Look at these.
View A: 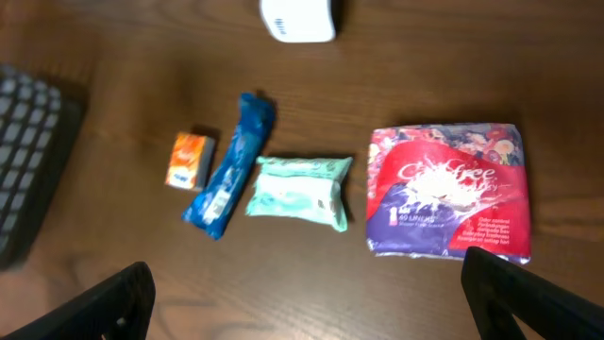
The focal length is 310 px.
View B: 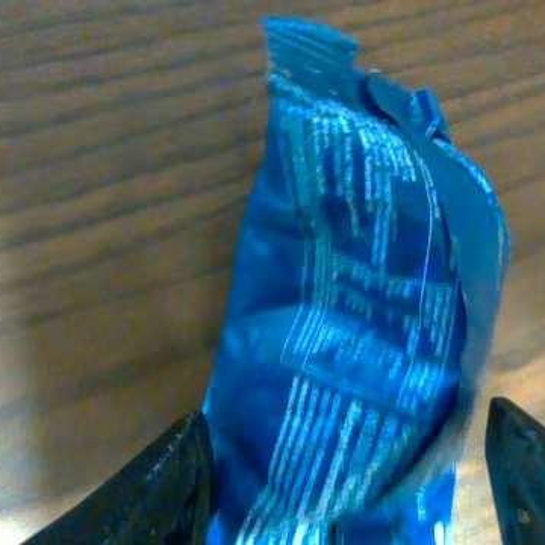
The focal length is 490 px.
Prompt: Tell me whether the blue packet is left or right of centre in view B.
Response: right

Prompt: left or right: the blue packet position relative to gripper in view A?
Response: left

